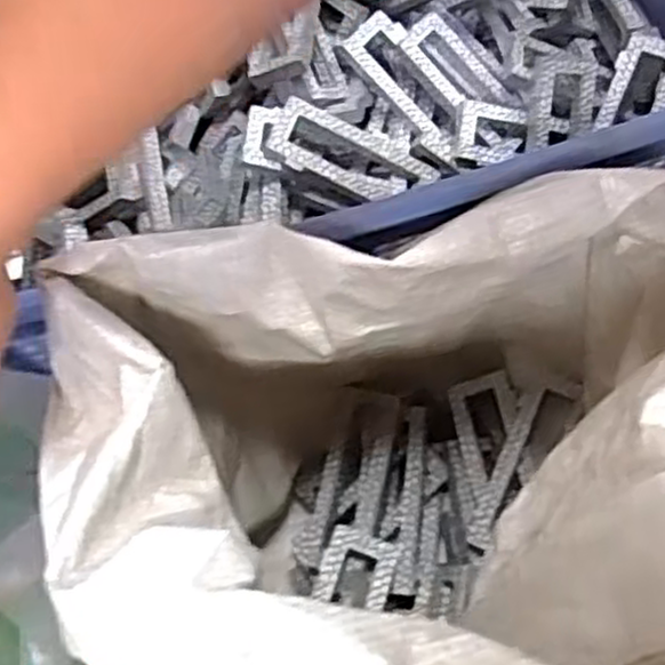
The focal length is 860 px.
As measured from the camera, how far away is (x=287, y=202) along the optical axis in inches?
22.50

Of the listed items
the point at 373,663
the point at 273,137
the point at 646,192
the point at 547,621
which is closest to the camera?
the point at 373,663

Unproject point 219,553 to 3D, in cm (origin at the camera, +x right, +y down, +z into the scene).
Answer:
(-3.7, 7.2, 32.3)

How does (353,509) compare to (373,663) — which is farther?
(353,509)

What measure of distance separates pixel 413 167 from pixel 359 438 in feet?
0.60

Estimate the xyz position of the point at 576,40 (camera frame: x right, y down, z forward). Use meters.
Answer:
(0.187, -0.222, 0.618)

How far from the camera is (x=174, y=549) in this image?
33.2cm

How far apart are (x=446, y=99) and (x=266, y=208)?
0.15 m

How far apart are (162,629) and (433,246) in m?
0.18

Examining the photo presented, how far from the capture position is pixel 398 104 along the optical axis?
585 millimetres

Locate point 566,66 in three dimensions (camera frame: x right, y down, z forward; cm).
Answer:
(15.6, -17.7, 54.5)

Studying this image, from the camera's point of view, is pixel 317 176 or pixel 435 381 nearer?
pixel 317 176

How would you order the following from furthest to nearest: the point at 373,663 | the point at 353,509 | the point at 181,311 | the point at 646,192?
1. the point at 353,509
2. the point at 181,311
3. the point at 646,192
4. the point at 373,663

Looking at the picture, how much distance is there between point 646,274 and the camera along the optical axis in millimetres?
438

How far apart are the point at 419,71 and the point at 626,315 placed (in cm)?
23.5

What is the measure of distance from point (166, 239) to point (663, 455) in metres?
0.24

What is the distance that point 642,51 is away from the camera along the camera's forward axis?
53.2 cm

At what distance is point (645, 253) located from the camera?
1.433 ft

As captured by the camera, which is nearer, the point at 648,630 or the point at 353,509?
the point at 648,630

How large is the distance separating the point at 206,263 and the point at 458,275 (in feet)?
0.39

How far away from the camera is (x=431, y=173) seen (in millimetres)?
578

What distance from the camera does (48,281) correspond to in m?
0.40

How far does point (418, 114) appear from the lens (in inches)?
23.05
